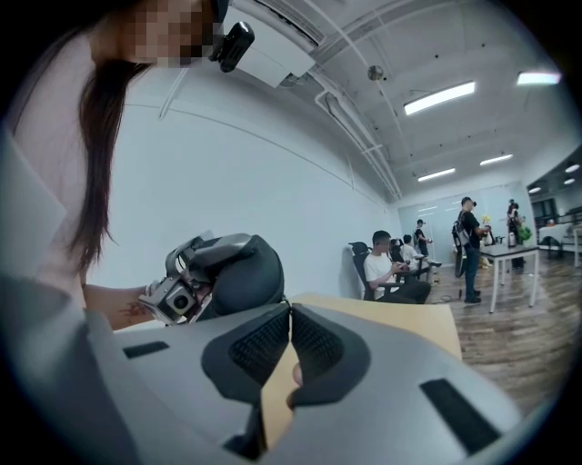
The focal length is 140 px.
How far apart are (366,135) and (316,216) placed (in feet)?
5.458

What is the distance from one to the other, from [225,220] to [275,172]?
2.053ft

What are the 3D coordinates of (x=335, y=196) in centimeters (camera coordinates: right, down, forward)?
(57.8, -52.3, 173.7)

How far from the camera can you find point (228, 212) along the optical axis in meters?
0.838

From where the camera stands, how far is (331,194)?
168.0cm

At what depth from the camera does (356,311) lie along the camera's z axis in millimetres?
659

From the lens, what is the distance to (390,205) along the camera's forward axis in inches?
176.49

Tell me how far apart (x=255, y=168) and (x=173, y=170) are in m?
0.598

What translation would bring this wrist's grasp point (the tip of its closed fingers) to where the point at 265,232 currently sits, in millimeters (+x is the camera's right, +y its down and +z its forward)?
(-187, -74, 882)

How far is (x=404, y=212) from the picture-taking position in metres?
4.147

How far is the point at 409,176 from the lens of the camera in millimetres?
3732

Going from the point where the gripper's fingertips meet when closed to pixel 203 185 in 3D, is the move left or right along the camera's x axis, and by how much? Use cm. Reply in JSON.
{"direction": "left", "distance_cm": 54.9}

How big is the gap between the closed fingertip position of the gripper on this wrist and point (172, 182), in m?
0.944

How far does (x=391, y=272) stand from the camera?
50.15 inches

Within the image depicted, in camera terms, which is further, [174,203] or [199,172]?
[199,172]

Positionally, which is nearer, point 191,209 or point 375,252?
point 191,209

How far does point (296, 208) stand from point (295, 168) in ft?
1.477

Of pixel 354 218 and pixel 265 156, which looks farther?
pixel 354 218

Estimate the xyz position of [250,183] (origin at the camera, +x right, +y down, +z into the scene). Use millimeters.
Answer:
(-309, -392, 970)

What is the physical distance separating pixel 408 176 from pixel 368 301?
5383mm

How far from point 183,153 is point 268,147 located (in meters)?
0.731

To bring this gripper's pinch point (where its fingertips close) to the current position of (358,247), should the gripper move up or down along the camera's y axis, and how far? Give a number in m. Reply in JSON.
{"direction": "down", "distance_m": 0.094}

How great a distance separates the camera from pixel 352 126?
1619 millimetres

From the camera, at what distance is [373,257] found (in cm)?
143.1

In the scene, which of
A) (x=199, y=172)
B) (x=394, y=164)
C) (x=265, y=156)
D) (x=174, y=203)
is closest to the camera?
(x=174, y=203)

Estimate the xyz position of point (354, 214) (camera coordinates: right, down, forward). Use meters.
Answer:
(0.986, -0.333, 2.035)

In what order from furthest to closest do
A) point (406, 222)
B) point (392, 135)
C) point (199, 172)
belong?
point (406, 222) > point (392, 135) > point (199, 172)
